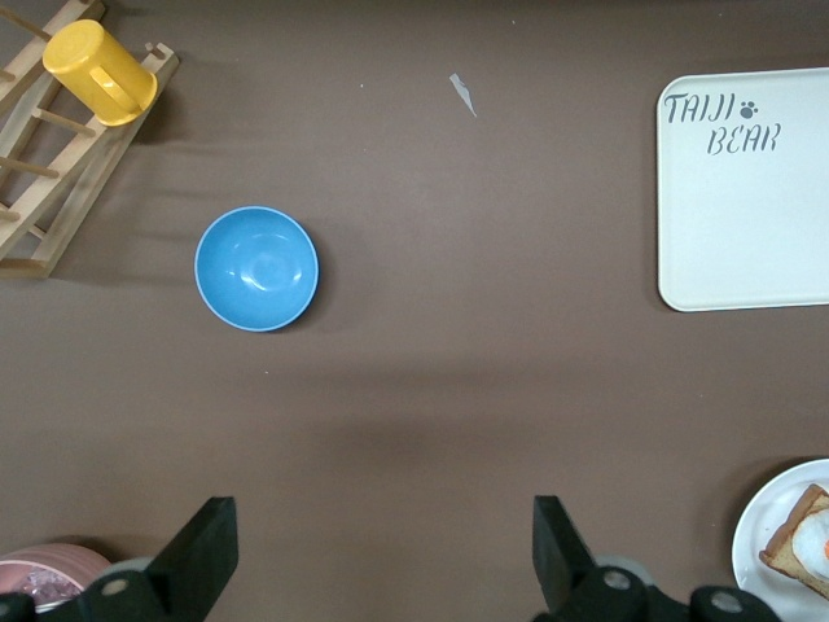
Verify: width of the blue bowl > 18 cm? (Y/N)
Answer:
N
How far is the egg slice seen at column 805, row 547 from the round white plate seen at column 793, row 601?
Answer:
8.0 cm
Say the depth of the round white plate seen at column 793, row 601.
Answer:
60.9 cm
